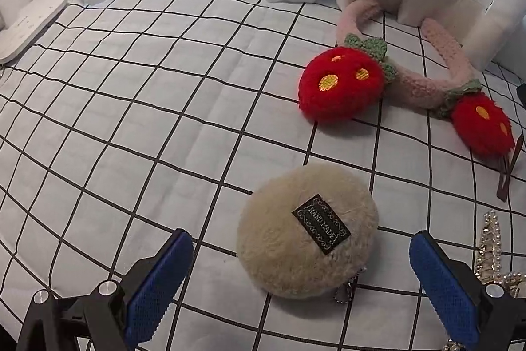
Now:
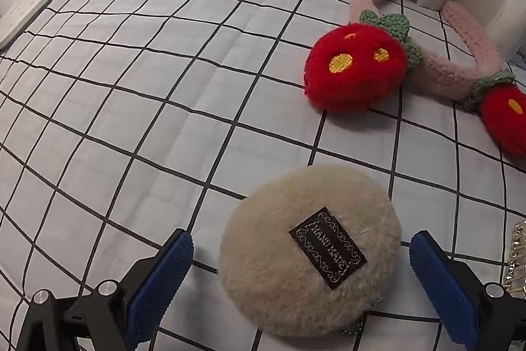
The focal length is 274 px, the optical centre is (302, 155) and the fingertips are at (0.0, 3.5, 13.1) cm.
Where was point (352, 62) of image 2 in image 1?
[338, 81]
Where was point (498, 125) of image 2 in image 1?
[467, 129]
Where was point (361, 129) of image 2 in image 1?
[346, 136]
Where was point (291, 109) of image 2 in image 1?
[288, 121]
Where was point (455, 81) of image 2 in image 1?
[427, 92]
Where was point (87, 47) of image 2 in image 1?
[102, 63]
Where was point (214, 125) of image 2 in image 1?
[224, 135]
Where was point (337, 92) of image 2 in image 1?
[326, 106]
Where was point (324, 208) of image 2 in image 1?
[317, 195]
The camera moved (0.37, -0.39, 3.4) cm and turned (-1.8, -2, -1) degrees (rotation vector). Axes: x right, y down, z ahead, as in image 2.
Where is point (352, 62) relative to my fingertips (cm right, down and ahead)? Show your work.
Match in image 1: (338, 81)
Lens distortion: too large to triangulate
Depth by eye ≈ 14.3 cm
Right of the camera ≈ 2.8 cm
Down from the camera ≈ -5.2 cm
From the fingertips = (right, down, depth) - fingertips = (2.8, -5.2, 14.3) - (0.0, 3.5, 13.1) = (2.8, -8.7, 1.2) cm
If I closed now, would that point be between the fingertips? no
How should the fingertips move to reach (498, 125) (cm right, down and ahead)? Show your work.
Match in image 1: (467, 129)
Lens distortion: too large to triangulate
Depth by eye ≈ 16.2 cm
Right of the camera ≈ 14.4 cm
Down from the camera ≈ -2.2 cm
From the fingertips = (right, down, depth) - fingertips = (14.4, -2.2, 16.2) - (0.0, 3.5, 13.1) = (14.4, -5.7, 3.1) cm
If I closed now, would that point be between the fingertips? no
